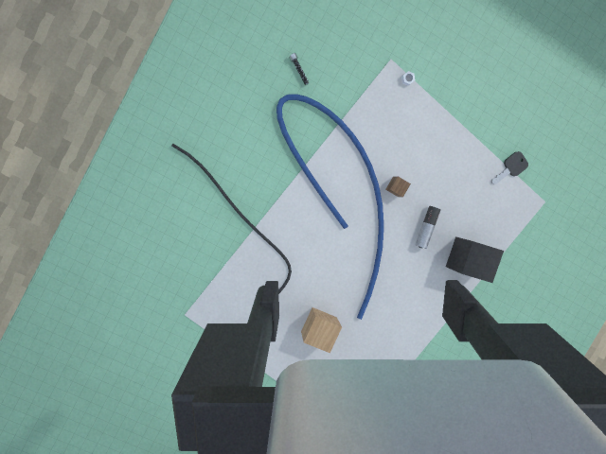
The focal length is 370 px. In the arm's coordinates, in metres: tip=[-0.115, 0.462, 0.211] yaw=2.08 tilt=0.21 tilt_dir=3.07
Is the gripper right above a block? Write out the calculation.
Block: pixel (398, 186)
Where the gripper would land: (299, 225)
Offset right in the picture ≈ 0.113 m
Offset up in the picture ≈ 0.045 m
Picture right, in the arm's axes = (cos(yaw), sin(yaw)) = (cos(2.08), sin(2.08)) = (-0.487, 0.873)
Picture up, in the arm's axes = (-sin(yaw), cos(yaw)) = (-0.873, -0.487)
Move = offset right · picture right + offset up · picture up = 0.113 · (-0.487, 0.873) + 0.045 · (-0.873, -0.487) = (-0.094, 0.077) m
Goal = tip + move = (-0.115, 0.462) + (-0.094, 0.077) = (-0.209, 0.539) m
Length of the move = √((-0.094)² + 0.077²) = 0.122 m
Lined up (within 0.02 m)? 0.122 ≥ 0.02, so no
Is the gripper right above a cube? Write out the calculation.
Cube: pixel (321, 330)
Where the gripper would land: (299, 225)
Offset right in the picture ≈ 0.022 m
Offset up in the picture ≈ -0.117 m
Picture right, in the arm's axes = (cos(yaw), sin(yaw)) = (cos(2.08), sin(2.08)) = (-0.487, 0.873)
Picture up, in the arm's axes = (-sin(yaw), cos(yaw)) = (-0.873, -0.487)
Move = offset right · picture right + offset up · picture up = 0.022 · (-0.487, 0.873) + (-0.117) · (-0.873, -0.487) = (0.091, 0.076) m
Goal = tip + move = (-0.115, 0.462) + (0.091, 0.076) = (-0.024, 0.538) m
Length of the move = √(0.091² + 0.076²) = 0.119 m
Lined up (within 0.02 m)? 0.119 ≥ 0.02, so no
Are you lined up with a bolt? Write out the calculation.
Bolt: pixel (298, 67)
Where the gripper would land: (299, 225)
Offset right in the picture ≈ 0.001 m
Offset up in the picture ≈ 0.178 m
Picture right, in the arm's axes = (cos(yaw), sin(yaw)) = (cos(2.08), sin(2.08)) = (-0.487, 0.873)
Picture up, in the arm's axes = (-sin(yaw), cos(yaw)) = (-0.873, -0.487)
Move = offset right · picture right + offset up · picture up = 0.001 · (-0.487, 0.873) + 0.178 · (-0.873, -0.487) = (-0.156, -0.086) m
Goal = tip + move = (-0.115, 0.462) + (-0.156, -0.086) = (-0.271, 0.376) m
Length of the move = √((-0.156)² + (-0.086)²) = 0.178 m
Lined up (within 0.02 m)? 0.178 ≥ 0.02, so no
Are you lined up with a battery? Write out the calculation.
Battery: pixel (427, 227)
Where the gripper would land: (299, 225)
Offset right in the picture ≈ 0.152 m
Offset up in the picture ≈ -0.003 m
Picture right, in the arm's axes = (cos(yaw), sin(yaw)) = (cos(2.08), sin(2.08)) = (-0.487, 0.873)
Picture up, in the arm's axes = (-sin(yaw), cos(yaw)) = (-0.873, -0.487)
Move = offset right · picture right + offset up · picture up = 0.152 · (-0.487, 0.873) + (-0.003) · (-0.873, -0.487) = (-0.071, 0.134) m
Goal = tip + move = (-0.115, 0.462) + (-0.071, 0.134) = (-0.186, 0.596) m
Length of the move = √((-0.071)² + 0.134²) = 0.152 m
Lined up (within 0.02 m)? 0.152 ≥ 0.02, so no
